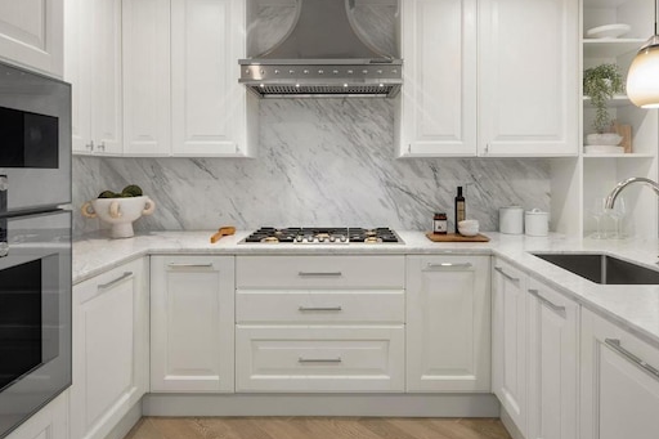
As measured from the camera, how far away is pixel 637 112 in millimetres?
2865

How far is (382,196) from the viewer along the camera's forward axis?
3.19 metres

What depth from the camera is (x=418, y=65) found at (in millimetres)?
2763

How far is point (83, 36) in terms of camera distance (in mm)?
2365

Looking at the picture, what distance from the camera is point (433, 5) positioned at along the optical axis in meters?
2.75

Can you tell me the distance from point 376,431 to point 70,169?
1.85 m

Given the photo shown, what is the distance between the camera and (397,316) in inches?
99.7

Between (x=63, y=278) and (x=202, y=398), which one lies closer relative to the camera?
(x=63, y=278)

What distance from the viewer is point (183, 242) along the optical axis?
2.65 m

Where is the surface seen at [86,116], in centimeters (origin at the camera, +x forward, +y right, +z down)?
(243, -119, -51)

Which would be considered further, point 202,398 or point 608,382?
point 202,398

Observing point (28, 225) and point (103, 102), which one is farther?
point (103, 102)

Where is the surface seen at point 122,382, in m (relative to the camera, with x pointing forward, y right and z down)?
(2.27, -0.93, 0.73)

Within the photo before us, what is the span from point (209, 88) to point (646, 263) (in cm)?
229

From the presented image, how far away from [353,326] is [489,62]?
63.8 inches

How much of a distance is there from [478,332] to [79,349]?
1.81 meters

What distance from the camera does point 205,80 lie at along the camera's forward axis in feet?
9.14

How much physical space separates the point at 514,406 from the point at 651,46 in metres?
1.54

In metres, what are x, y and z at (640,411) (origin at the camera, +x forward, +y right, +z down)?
(1.23, 0.76, 0.47)

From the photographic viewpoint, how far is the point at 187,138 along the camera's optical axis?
2.82 m

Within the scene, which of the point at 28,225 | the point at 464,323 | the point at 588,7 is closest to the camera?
the point at 28,225

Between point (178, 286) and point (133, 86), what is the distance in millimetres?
1167

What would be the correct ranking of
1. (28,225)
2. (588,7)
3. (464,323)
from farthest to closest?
(588,7) > (464,323) > (28,225)
